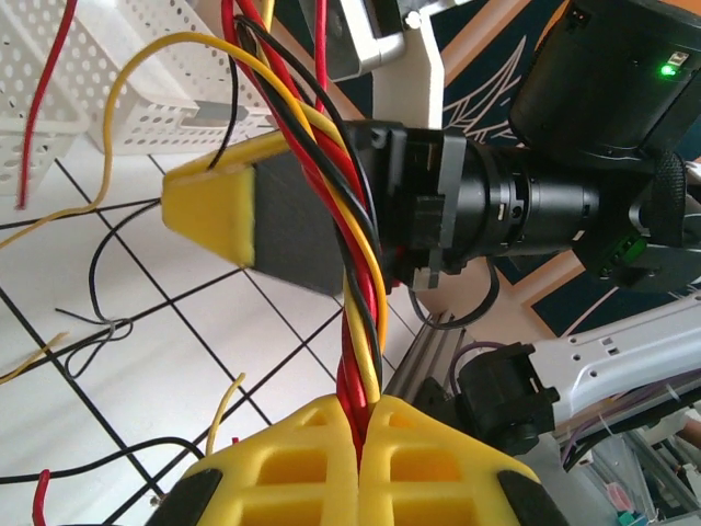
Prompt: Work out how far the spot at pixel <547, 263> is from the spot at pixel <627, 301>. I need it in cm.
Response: ~12.6 centimeters

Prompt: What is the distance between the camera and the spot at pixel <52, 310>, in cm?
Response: ~28.6 centimeters

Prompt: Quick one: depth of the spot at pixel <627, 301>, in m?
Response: ~0.643 meters

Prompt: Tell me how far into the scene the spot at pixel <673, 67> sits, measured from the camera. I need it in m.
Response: ~0.157 meters

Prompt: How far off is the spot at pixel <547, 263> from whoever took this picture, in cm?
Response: ~67.2 centimeters

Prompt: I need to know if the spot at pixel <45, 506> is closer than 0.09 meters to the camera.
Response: No

